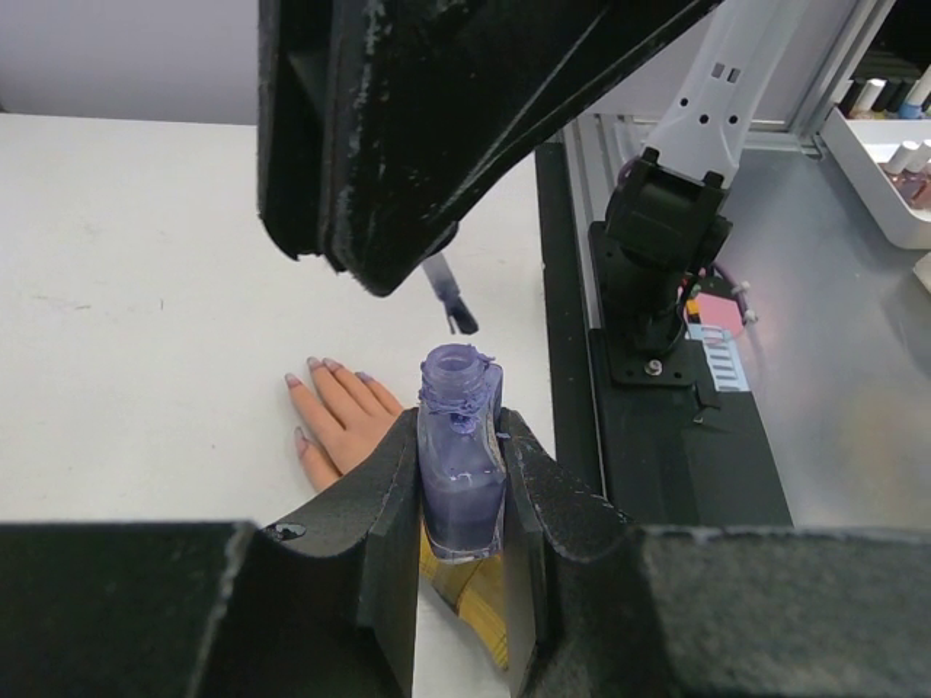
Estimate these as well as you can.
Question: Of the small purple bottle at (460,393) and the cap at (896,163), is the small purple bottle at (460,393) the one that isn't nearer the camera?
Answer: No

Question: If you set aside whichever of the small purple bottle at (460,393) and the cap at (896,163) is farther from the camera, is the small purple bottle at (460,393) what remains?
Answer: Yes

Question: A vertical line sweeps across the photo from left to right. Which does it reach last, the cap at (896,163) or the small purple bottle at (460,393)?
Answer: The cap

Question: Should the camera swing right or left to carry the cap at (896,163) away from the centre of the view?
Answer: Left

